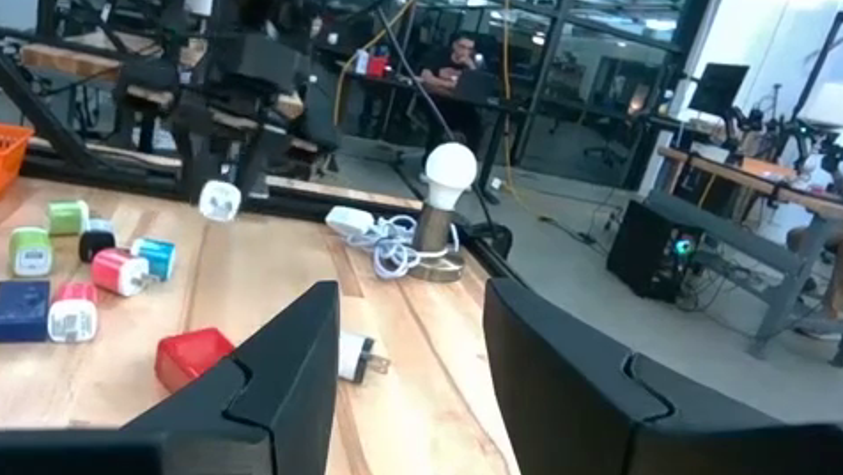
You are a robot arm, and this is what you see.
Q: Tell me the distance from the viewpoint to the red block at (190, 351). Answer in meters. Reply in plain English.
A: The distance between the lens and the red block at (190, 351) is 0.384 metres.
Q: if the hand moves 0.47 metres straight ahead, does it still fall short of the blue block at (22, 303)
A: no
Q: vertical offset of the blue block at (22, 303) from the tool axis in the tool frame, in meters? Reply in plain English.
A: For the arm to point straight at the blue block at (22, 303), its up/down shift in the tool frame is 0.143 metres down.
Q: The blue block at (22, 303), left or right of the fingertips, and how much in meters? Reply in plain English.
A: Measured left/right from the fingertips, the blue block at (22, 303) sits 0.259 metres left.
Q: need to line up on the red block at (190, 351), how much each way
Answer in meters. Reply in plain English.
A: To aim the arm at the red block at (190, 351), jog it 0.132 metres left and 0.161 metres down.
